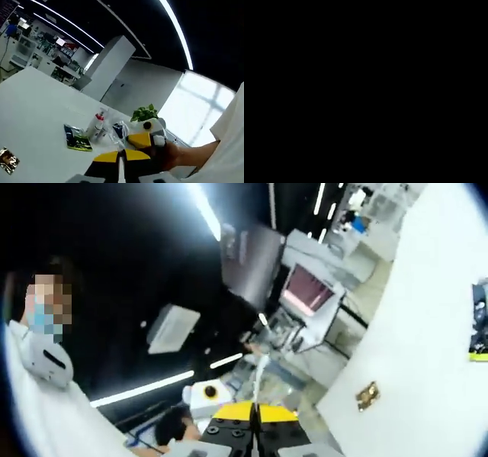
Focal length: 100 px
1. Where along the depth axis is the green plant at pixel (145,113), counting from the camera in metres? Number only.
1.119
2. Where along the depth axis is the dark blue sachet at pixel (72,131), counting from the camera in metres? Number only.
0.415
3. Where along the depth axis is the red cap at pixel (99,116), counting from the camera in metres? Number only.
0.470
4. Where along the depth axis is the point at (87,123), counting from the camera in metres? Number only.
0.602
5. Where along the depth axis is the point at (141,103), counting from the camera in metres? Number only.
3.053
